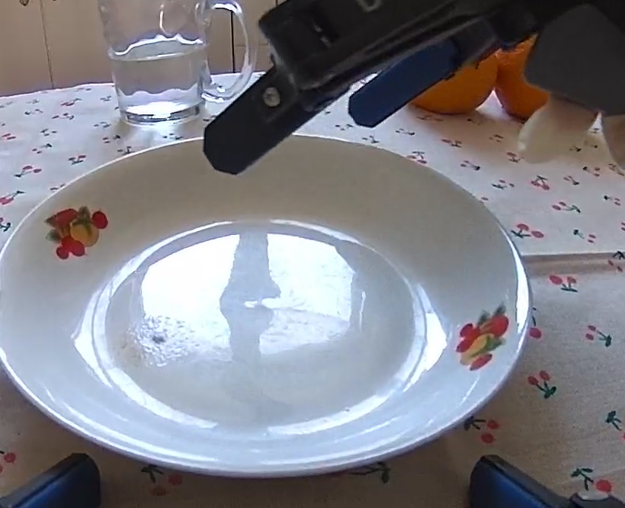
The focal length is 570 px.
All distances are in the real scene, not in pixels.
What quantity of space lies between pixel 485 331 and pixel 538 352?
0.043 m

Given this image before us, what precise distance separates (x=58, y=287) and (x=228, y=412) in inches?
3.19

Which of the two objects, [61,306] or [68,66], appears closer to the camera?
[61,306]

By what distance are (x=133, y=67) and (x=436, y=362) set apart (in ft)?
0.901

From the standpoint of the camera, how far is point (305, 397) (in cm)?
16.6

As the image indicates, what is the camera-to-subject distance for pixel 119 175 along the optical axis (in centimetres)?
23.3

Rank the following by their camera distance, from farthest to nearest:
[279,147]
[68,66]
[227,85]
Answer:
[68,66] > [227,85] > [279,147]

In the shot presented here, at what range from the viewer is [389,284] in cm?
21.0

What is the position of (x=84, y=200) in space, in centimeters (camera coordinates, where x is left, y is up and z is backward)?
(9.3, 2.3, -21.9)

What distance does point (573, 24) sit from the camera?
126mm

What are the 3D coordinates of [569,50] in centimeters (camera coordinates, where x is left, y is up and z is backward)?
(-6.8, 5.5, -13.3)

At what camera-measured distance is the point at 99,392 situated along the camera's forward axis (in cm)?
15.8

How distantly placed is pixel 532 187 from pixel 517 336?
0.618ft

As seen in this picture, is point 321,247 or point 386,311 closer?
point 386,311

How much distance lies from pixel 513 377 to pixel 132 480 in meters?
0.129

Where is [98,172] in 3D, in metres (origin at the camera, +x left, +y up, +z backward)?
(0.090, 0.036, -0.228)

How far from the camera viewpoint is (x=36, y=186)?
29.2 cm

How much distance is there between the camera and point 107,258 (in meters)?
0.217

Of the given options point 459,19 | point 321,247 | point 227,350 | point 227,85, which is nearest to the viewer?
point 459,19

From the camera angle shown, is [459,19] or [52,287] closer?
[459,19]

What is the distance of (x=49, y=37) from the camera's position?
97.9 cm

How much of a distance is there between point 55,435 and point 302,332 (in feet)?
0.286

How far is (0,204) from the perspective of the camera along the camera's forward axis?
0.899ft
